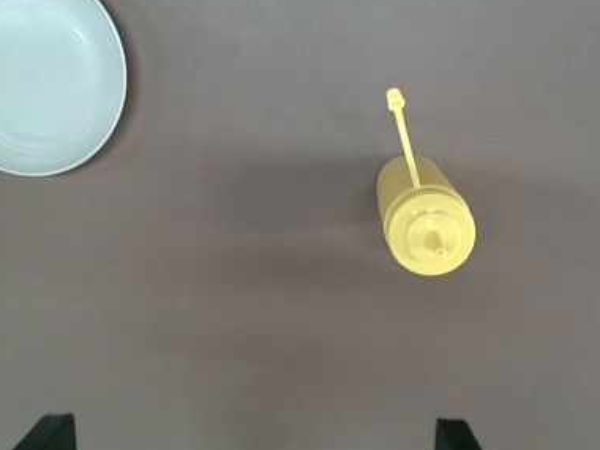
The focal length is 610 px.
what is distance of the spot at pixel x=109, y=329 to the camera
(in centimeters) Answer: 65.6 cm
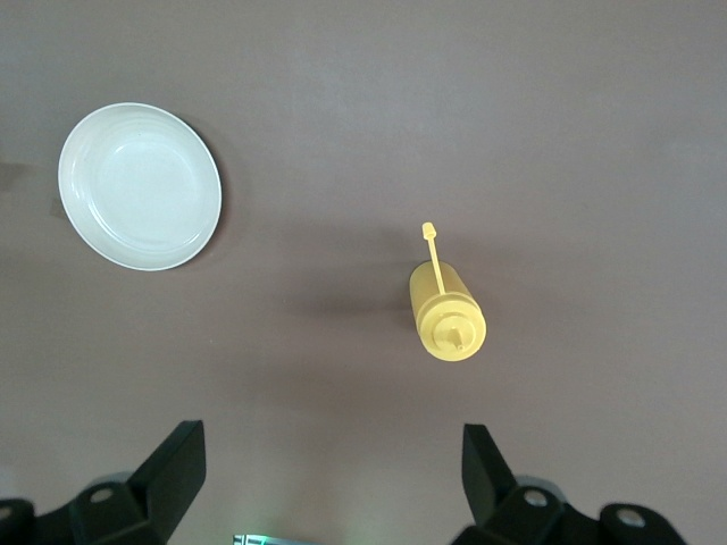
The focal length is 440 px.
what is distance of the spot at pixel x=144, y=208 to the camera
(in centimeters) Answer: 55.1 cm
